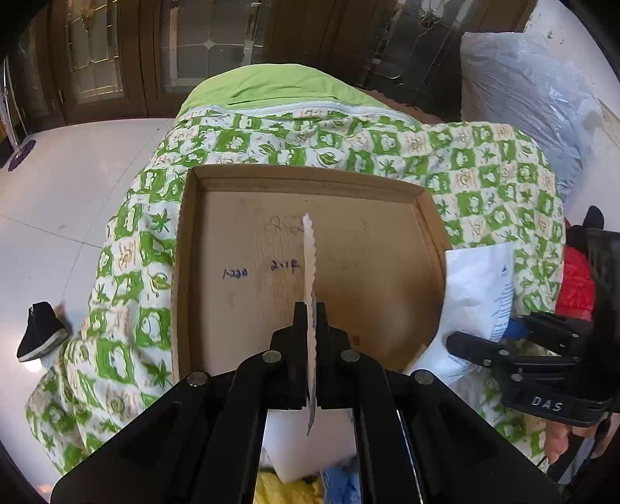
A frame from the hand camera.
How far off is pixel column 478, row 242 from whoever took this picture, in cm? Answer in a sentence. Pixel column 478, row 242 lies at roughly 27.8 cm from the camera.
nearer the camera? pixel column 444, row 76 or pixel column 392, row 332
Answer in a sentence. Between pixel column 392, row 332 and pixel column 444, row 76, the nearer to the camera turns out to be pixel column 392, row 332.
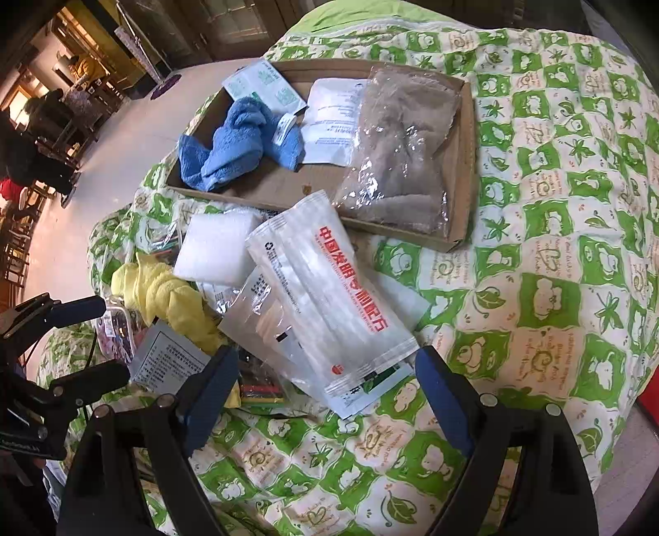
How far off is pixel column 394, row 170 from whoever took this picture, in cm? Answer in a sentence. Pixel column 394, row 170 lies at roughly 19.0 cm from the camera.
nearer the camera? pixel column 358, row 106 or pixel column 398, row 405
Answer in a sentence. Between pixel column 398, row 405 and pixel column 358, row 106, the nearer to the camera turns out to be pixel column 398, row 405.
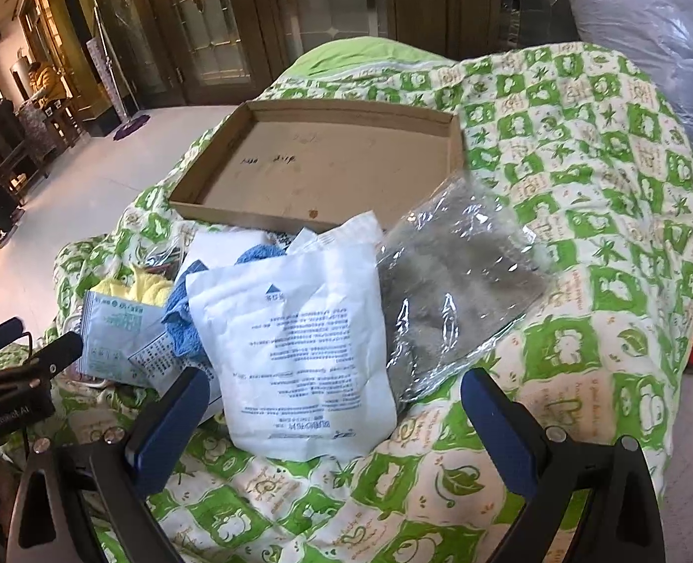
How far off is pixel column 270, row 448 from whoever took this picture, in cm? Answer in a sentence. Pixel column 270, row 448 lies at roughly 17.6 cm from the camera.
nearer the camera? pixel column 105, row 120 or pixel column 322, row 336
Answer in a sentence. Between pixel column 322, row 336 and pixel column 105, row 120, the nearer to the camera turns out to be pixel column 322, row 336.
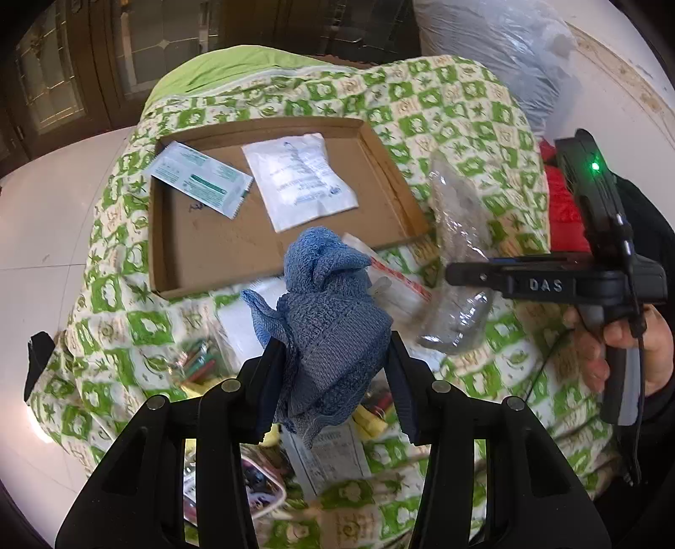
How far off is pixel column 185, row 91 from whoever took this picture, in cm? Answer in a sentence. Pixel column 185, row 91 lies at roughly 33.1 cm from the camera.
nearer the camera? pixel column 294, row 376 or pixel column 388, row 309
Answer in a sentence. Between pixel column 388, row 309 and pixel column 294, row 376, the nearer to the camera turns out to be pixel column 294, row 376.
